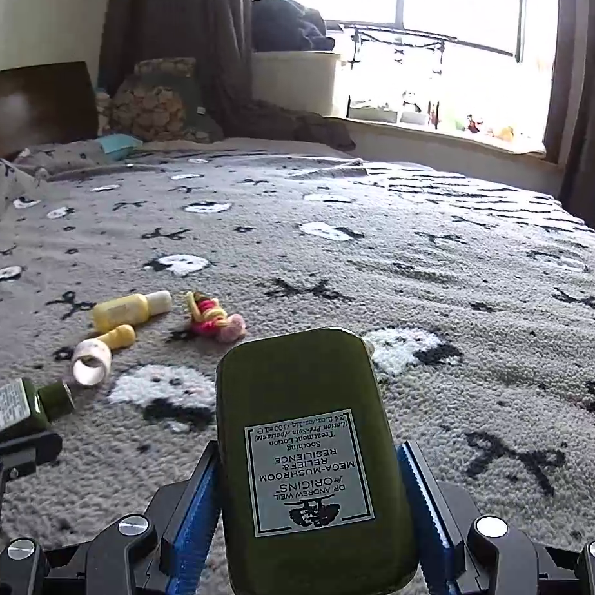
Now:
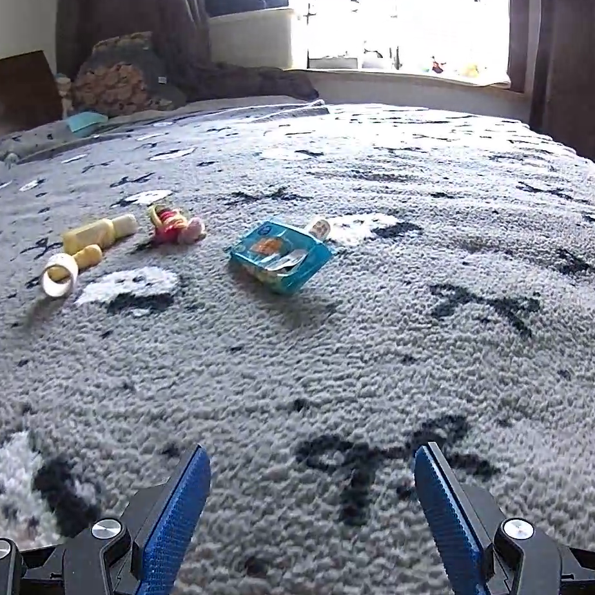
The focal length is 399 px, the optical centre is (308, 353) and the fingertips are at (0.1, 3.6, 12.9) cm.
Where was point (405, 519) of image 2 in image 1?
out of view
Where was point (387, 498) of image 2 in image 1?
out of view
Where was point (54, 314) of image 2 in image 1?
[86, 408]
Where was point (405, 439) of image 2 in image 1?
out of view
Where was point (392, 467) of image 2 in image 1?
out of view
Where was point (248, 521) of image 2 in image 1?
out of view
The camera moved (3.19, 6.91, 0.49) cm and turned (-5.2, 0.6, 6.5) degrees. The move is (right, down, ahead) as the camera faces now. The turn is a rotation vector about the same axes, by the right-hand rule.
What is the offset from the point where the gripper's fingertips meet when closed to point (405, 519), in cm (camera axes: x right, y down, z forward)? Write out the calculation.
Same point in image 1: out of view, so can't triangulate
Estimated depth ≈ 14.5 cm
Right of the camera ≈ 3.8 cm
Down from the camera ≈ 6.6 cm
From the fingertips = (right, down, depth) - fingertips = (3.8, 6.6, 14.5) - (0.1, 3.6, 12.9) = (3.7, 3.0, 1.6) cm
Between the fingers? no
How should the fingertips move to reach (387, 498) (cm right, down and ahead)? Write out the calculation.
Same point in image 1: out of view, so can't triangulate
Estimated depth ≈ 15.2 cm
Right of the camera ≈ 3.2 cm
Down from the camera ≈ 5.9 cm
From the fingertips = (right, down, depth) - fingertips = (3.2, 5.9, 15.2) - (0.1, 3.6, 12.9) = (3.1, 2.3, 2.3) cm
Between the fingers? no
